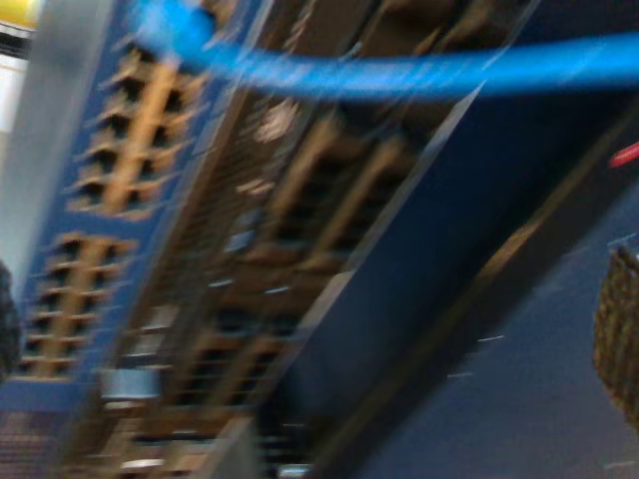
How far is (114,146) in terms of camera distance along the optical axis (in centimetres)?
21.0

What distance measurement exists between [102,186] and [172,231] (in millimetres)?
32

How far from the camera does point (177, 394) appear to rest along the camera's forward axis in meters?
0.30

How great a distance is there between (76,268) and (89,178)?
0.148ft

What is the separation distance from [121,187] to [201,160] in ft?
0.10

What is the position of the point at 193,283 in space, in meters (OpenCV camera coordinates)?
(-0.056, 0.020, 0.257)

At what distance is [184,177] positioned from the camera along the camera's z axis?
22.3 centimetres

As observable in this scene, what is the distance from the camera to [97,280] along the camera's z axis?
24.9 cm

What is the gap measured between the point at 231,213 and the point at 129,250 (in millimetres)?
45

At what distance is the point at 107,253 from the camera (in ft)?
0.79

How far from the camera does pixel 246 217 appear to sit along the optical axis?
236 millimetres

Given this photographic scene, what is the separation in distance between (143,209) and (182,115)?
43 mm

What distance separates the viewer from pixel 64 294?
9.80 inches

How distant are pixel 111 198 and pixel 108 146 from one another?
2.2 cm

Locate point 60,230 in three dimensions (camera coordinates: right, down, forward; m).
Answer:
(-0.099, -0.003, 0.228)

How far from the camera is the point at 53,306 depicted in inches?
9.90

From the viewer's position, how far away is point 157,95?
202 millimetres

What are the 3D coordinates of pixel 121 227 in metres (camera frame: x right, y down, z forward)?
(-0.078, -0.004, 0.233)
